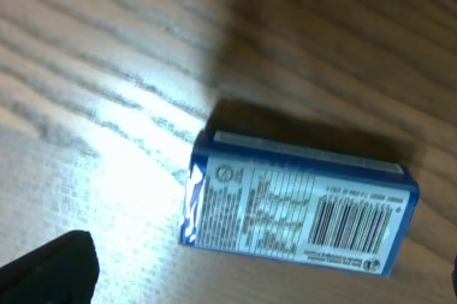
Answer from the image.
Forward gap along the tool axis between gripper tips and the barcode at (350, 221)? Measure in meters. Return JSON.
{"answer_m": 0.031}

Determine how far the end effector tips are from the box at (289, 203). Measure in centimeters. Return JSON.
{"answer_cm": 3.5}

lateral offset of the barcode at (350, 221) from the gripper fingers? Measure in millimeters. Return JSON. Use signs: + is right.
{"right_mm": 27}

